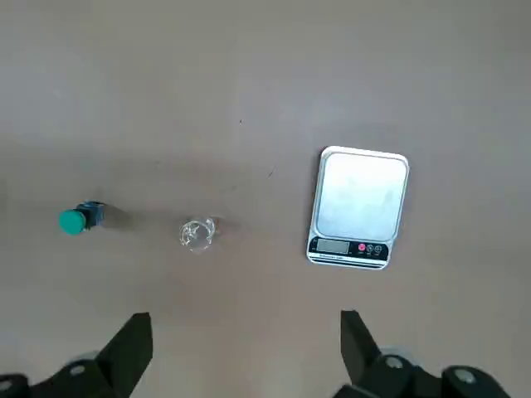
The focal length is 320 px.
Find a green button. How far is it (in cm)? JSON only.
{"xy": [74, 220], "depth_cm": 48.1}
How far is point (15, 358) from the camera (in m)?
0.597
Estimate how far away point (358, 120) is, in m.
0.535
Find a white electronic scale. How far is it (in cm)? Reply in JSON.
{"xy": [358, 206], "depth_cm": 52.9}
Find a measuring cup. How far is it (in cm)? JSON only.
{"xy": [197, 235], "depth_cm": 56.5}
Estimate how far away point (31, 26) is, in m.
0.498
